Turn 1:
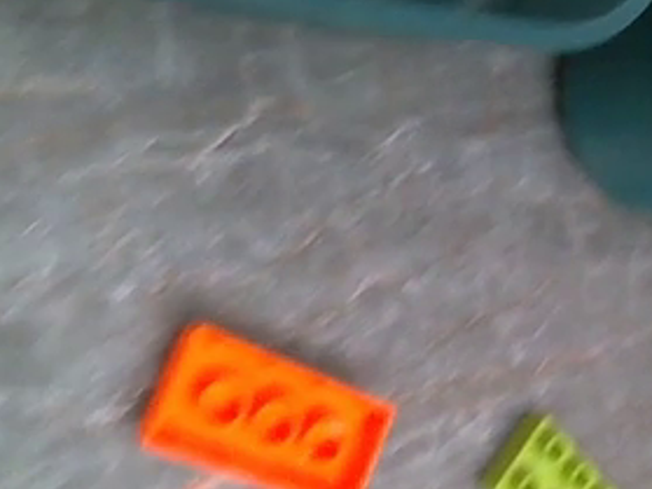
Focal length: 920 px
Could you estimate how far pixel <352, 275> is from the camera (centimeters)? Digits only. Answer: 27.2
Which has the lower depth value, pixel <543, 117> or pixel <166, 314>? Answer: pixel <166, 314>
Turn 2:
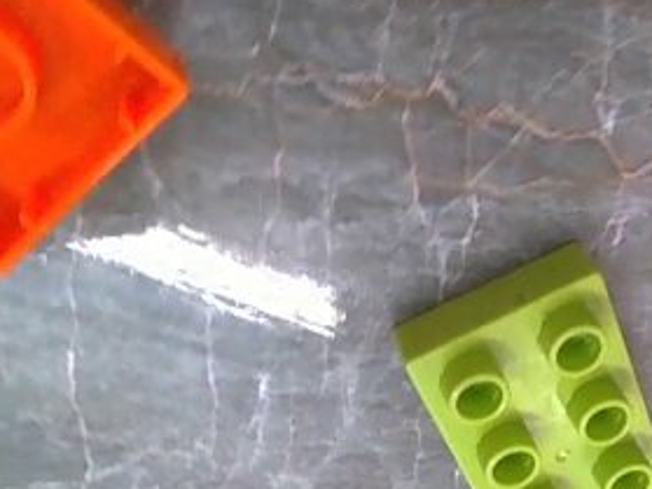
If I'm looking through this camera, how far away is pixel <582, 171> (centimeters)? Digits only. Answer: 13.1
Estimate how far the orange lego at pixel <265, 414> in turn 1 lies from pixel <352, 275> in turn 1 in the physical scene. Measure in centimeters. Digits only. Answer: 4.9
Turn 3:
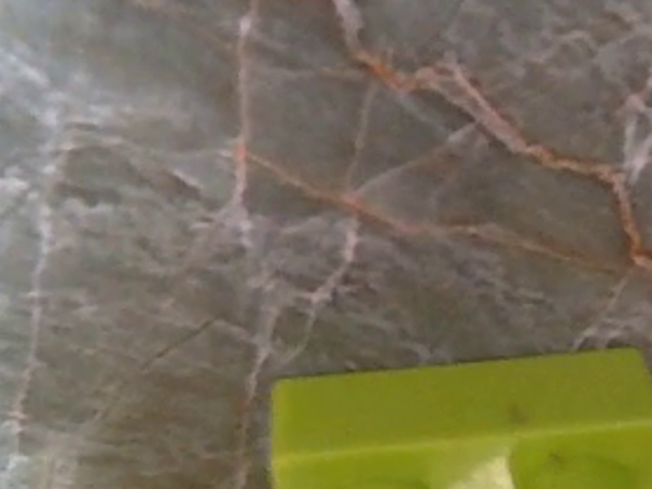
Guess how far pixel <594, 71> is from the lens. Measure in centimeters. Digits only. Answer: 6.3
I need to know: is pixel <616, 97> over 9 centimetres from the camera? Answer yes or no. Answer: No
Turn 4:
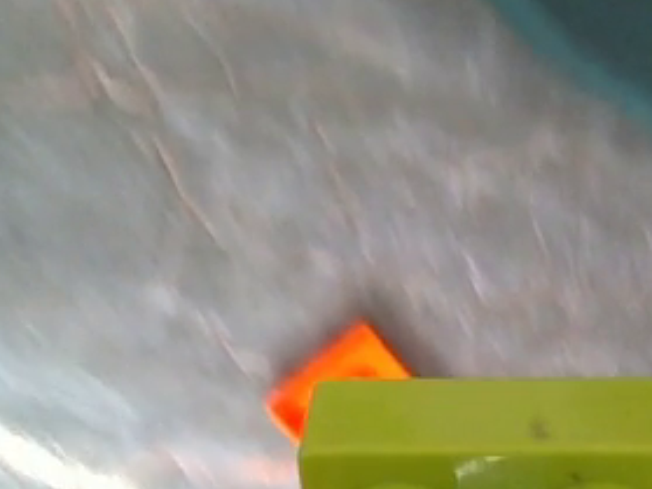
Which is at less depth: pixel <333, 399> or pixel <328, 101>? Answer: pixel <333, 399>
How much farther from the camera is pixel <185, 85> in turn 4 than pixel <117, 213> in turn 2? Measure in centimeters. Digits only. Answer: 9.6
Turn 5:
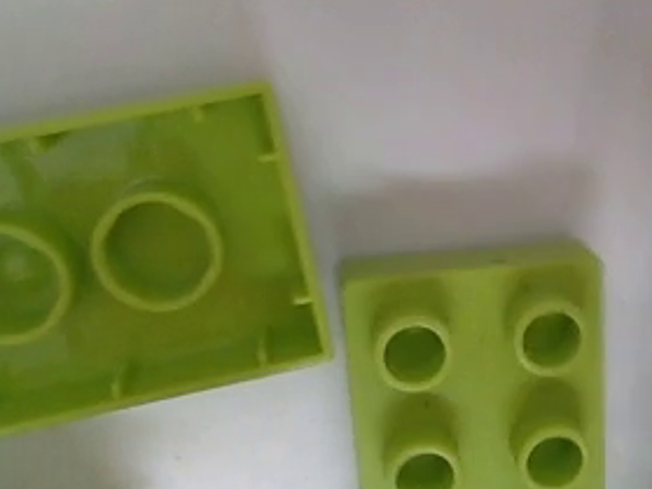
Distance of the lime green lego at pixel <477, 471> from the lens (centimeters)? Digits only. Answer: 11.4
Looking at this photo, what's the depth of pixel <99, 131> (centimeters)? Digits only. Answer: 9.9
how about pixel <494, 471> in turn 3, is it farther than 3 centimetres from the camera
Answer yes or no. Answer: Yes
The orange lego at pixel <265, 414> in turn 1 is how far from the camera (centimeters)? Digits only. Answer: 25.1
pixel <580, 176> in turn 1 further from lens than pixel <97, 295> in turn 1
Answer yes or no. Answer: Yes
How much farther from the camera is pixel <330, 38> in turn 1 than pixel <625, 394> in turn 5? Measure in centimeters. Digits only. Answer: 15.1
